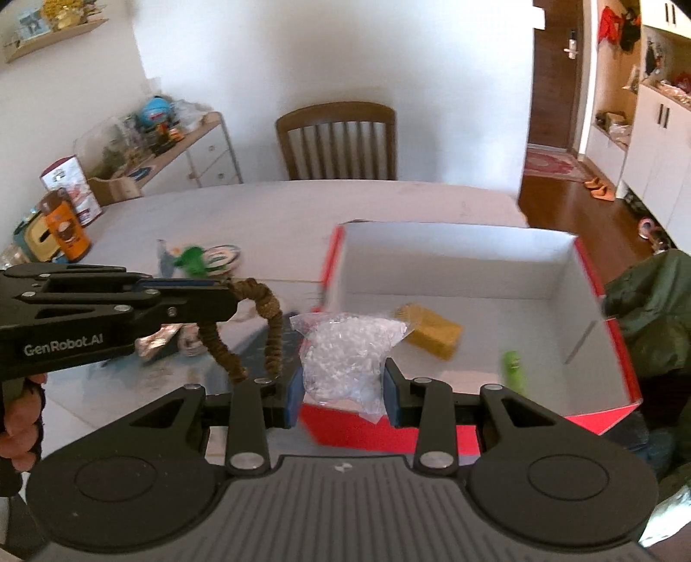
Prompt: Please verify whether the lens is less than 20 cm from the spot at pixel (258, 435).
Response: Yes

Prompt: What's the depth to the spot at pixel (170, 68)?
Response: The camera is 103.5 cm from the spot at pixel (170, 68).

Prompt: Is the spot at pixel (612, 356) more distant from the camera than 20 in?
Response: No

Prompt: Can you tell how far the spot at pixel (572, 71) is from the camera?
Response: The camera is 174.5 cm from the spot at pixel (572, 71).

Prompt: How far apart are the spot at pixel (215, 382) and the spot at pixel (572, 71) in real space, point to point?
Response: Around 321.6 cm.

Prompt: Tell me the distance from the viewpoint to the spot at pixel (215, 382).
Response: Close to 35.4 cm.

